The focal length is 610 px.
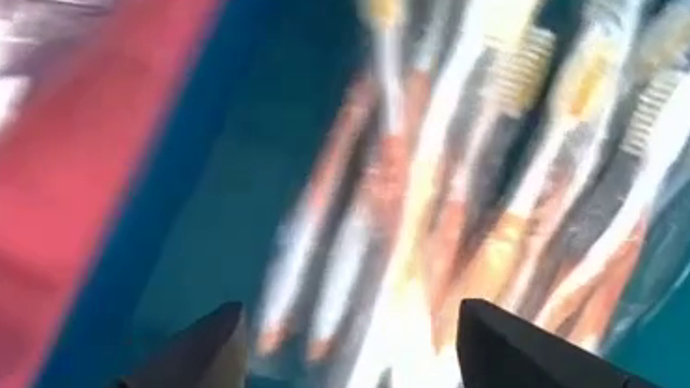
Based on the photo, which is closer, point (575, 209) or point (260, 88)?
point (575, 209)

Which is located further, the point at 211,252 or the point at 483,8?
the point at 211,252

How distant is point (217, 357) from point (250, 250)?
0.533ft

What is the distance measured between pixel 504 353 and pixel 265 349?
16.7cm

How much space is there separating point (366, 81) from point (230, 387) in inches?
5.83

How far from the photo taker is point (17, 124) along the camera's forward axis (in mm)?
236

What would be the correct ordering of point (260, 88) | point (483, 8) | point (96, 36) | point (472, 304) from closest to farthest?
point (472, 304)
point (483, 8)
point (96, 36)
point (260, 88)

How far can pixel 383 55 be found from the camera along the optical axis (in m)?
0.202

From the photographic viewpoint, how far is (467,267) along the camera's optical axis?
210 millimetres

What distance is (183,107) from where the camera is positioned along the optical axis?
0.182 m

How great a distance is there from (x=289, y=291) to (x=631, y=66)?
5.48 inches

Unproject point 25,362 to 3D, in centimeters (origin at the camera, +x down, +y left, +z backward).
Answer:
(5.4, 10.3, -18.7)

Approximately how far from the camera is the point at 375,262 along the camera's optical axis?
210 millimetres

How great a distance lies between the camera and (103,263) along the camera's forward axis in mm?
189

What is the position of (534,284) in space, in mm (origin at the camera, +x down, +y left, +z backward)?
(31, -65, -212)

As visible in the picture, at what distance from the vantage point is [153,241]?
227mm

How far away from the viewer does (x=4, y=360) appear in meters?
0.207

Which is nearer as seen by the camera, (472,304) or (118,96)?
(472,304)

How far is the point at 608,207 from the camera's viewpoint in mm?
204

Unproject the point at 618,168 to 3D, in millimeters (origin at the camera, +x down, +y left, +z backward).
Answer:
(-8, -88, -202)

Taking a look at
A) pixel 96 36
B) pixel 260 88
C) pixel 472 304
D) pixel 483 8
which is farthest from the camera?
pixel 260 88

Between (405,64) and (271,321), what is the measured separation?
0.110 m

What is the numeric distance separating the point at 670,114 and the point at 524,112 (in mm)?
43
